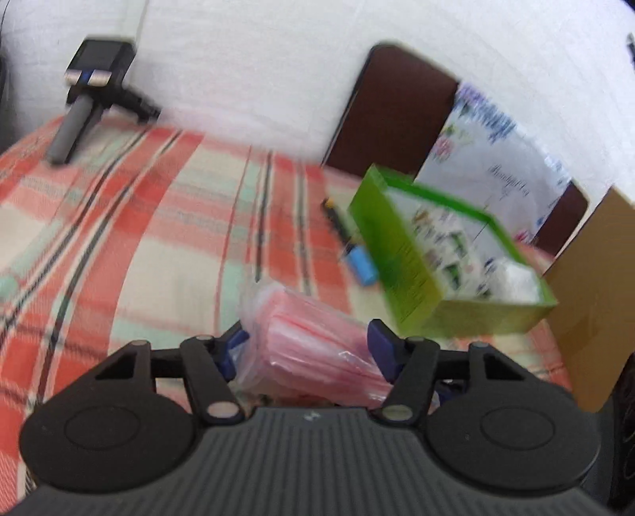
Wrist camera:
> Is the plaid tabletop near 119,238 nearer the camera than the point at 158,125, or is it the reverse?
The plaid tabletop near 119,238.
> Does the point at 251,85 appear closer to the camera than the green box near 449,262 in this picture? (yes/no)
No.
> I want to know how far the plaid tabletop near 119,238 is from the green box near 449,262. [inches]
Approximately 13.0 in.
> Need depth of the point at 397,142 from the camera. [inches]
Approximately 18.8 in.
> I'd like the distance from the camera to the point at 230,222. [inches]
Approximately 11.5 in.
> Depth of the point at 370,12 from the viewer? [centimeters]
Approximately 33.6 cm.
